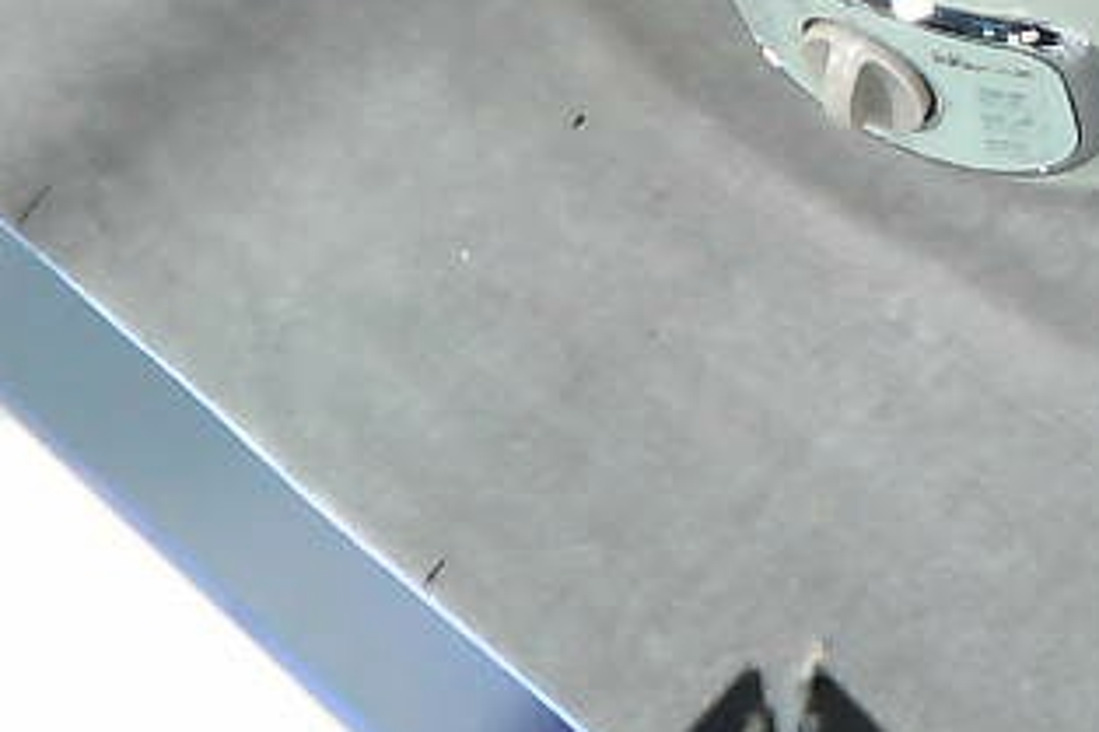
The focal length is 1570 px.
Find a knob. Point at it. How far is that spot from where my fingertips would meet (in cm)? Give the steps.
Where the fingertips would meet: pixel (782, 709), depth ≈ 13.4 cm
Knob: pixel (869, 85), depth ≈ 41.1 cm
Ahead = object depth − fingertip depth = 41.1 − 13.4 = 27.7 cm
Right of the fingertips ≈ 2.2 cm
Down from the fingertips ≈ -10.9 cm
Straight-line distance = √(ahead² + right² + down²) = √(27.7² + 2.2² + (-10.9)²) = 29.8 cm
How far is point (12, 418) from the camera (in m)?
0.63
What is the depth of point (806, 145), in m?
0.51
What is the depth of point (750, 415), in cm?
48.8
